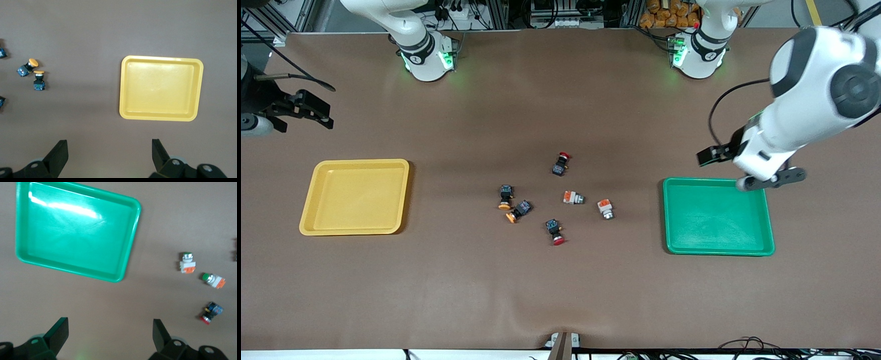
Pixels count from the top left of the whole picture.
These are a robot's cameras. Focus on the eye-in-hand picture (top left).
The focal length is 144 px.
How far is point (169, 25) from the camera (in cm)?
57.0
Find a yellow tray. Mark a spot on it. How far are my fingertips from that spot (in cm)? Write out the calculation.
Where the fingertips would meet: at (110, 142), depth: about 16.4 cm
Yellow tray: at (161, 88), depth: about 61.1 cm
Ahead = object depth - fingertip depth = 61.1 - 16.4 = 44.7 cm
Right of the fingertips: about 18.9 cm
Down from the fingertips: about -6.5 cm
Straight-line distance = sqrt(ahead^2 + right^2 + down^2) = sqrt(44.7^2 + 18.9^2 + (-6.5)^2) = 49.0 cm
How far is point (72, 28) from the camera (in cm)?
57.0
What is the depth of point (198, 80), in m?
0.59
